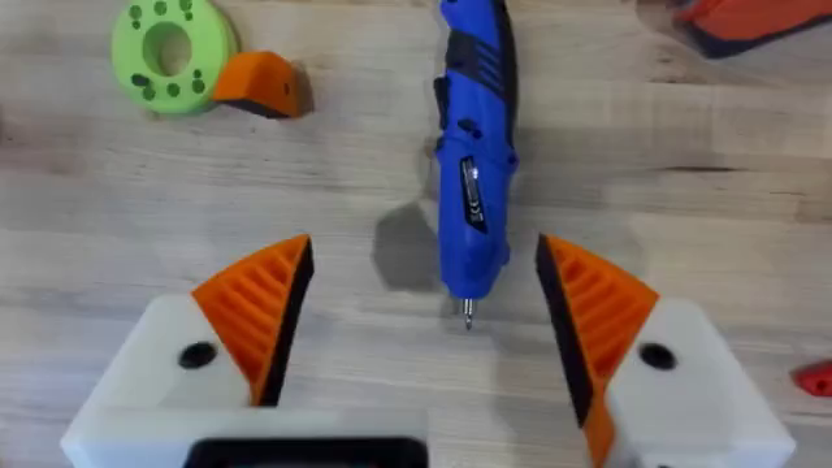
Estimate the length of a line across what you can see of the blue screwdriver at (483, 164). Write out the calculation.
Actual span ≈ 5.2 cm
Edge pixels: (440, 164), (516, 164)
Span in pixels = 516 - 440 = 76 px
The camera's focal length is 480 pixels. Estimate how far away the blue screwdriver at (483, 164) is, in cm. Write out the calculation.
Distance from the camera = focal length * actual span / span in pixels = 480 * 5.2 / 76 = 32.8 cm
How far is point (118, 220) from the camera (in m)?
0.375
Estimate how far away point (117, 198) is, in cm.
37.3
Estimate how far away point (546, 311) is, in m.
0.356
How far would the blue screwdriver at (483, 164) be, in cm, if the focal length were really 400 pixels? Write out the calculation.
Distance from the camera = focal length * actual span / span in pixels = 400 * 5.2 / 76 = 27.4 cm
